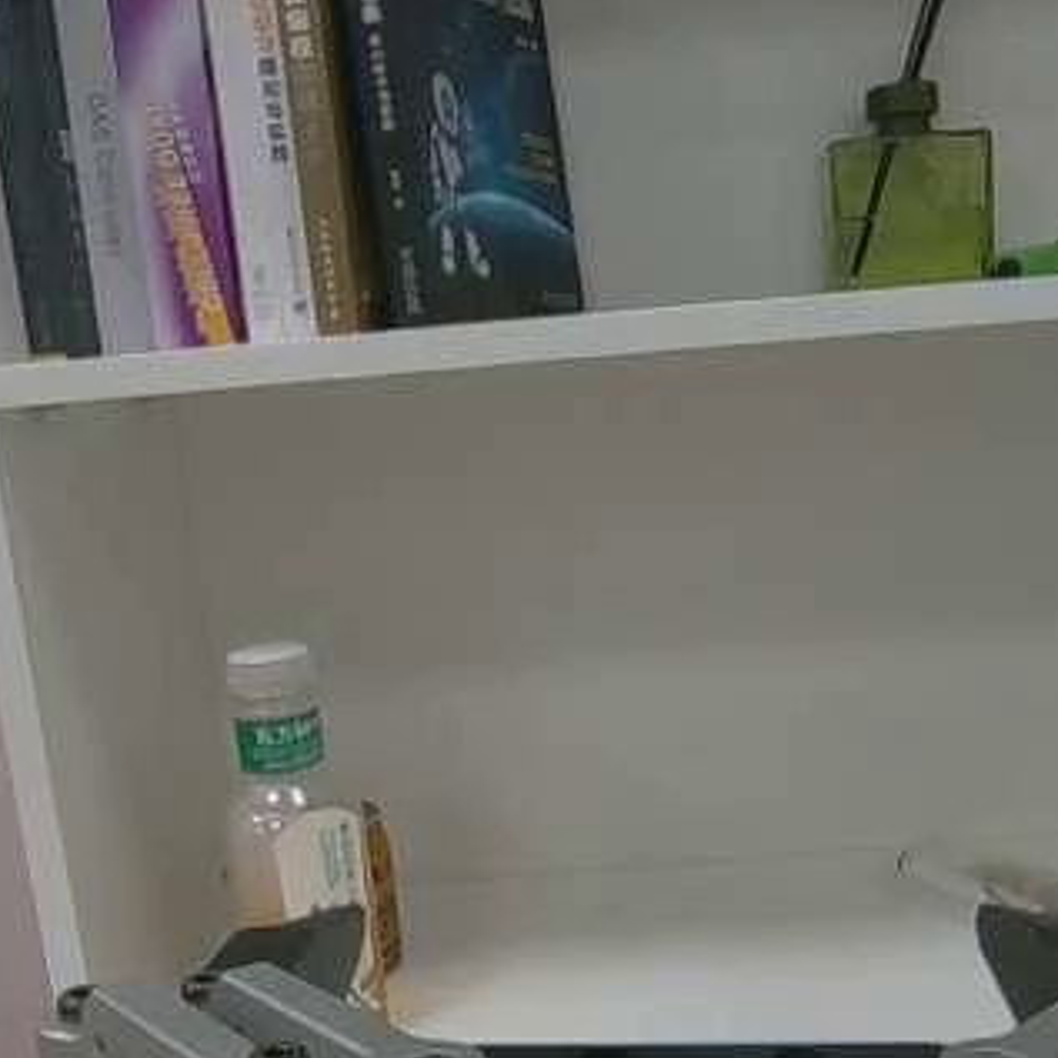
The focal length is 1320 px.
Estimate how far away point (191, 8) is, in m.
0.59
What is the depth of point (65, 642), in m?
0.63
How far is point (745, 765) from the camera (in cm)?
84.5
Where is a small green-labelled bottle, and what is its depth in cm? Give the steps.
Location: (916, 228)
Opposite edges: (829, 185), (992, 185)
Apparent size = 992 − 829 = 163 px
Real size ≈ 9.0 cm
Distance = focal length × real size ÷ apparent size = 1320 × 9.0 ÷ 163 = 72.9 cm
